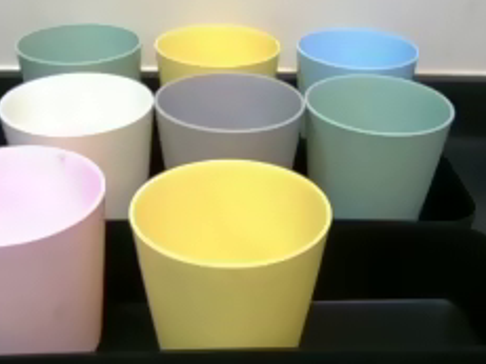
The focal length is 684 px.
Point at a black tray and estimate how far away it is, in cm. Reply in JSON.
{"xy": [478, 305], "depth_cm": 33.3}
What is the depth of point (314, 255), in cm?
25.2
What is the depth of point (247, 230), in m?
0.29
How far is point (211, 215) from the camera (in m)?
0.29
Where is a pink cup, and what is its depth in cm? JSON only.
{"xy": [9, 249], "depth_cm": 23.7}
